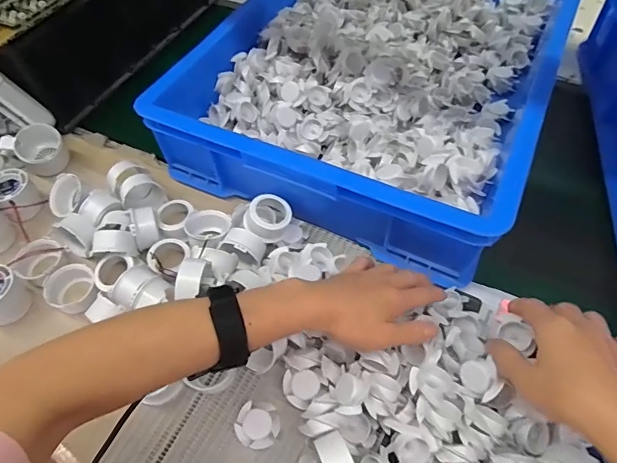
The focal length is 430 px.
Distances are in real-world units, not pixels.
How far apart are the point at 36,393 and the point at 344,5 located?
679 mm

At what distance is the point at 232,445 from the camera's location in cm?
39.4

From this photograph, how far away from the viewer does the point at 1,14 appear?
1.554 ft

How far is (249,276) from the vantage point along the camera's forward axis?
1.540ft

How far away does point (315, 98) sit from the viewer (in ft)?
1.888

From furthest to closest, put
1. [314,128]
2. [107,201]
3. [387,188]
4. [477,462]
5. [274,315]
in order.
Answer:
[314,128]
[107,201]
[387,188]
[477,462]
[274,315]

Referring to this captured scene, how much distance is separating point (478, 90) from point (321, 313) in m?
0.455

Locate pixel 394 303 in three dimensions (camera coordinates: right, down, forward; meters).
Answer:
(0.074, 0.063, 0.384)

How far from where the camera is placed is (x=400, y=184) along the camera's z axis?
0.445 meters

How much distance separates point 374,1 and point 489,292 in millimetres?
479

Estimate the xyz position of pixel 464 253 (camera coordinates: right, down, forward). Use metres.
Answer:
(0.157, 0.022, 0.446)

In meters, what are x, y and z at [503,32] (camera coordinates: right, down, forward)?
(0.295, -0.302, 0.677)

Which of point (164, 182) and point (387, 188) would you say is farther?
point (164, 182)

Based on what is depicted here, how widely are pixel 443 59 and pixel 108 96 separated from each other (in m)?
0.521

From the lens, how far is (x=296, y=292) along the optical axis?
35.0cm

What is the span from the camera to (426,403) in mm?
371

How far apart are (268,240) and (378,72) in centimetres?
26.0

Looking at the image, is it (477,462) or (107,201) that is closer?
(477,462)

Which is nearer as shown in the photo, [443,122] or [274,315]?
[274,315]

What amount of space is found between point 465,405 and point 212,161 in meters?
0.363

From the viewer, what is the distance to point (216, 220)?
0.501 meters

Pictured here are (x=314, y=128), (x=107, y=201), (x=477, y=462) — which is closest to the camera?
(x=477, y=462)

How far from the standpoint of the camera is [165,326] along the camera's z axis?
0.303m
